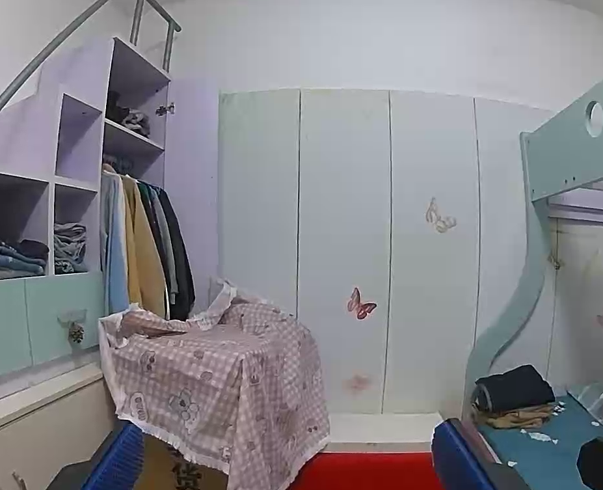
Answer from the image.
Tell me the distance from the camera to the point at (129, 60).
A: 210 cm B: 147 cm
B
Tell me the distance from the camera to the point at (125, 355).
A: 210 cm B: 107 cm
B
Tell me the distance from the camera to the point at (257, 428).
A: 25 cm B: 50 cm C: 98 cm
C
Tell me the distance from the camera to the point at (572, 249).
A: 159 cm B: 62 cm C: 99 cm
A
